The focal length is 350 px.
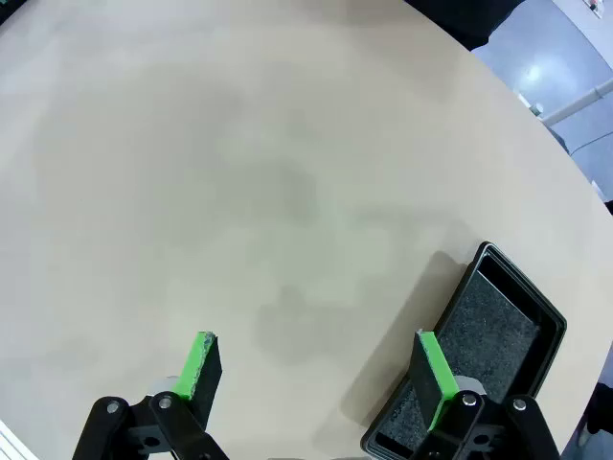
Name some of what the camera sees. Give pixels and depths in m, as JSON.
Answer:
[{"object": "shallow black tray", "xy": [498, 331], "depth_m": 0.262}]

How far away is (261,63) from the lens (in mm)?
273

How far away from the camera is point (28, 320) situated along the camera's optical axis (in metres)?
0.208

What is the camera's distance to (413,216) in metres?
0.274

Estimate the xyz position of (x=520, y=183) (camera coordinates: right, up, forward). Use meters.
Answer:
(0.217, 0.054, 0.301)

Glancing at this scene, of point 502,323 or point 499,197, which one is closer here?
point 502,323

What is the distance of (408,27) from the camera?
0.308 metres

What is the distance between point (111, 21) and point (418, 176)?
1.096ft

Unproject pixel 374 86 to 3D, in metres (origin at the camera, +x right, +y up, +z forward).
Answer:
(0.061, 0.136, 0.288)

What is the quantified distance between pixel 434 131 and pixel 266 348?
0.770 feet

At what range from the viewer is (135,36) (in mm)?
258

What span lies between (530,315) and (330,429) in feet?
0.681

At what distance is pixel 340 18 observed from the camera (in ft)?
0.968

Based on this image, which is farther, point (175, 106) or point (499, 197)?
point (499, 197)

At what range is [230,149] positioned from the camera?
0.257m

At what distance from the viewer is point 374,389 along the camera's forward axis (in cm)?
24.7

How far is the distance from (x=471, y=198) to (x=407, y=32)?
0.187m

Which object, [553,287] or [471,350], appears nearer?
[471,350]
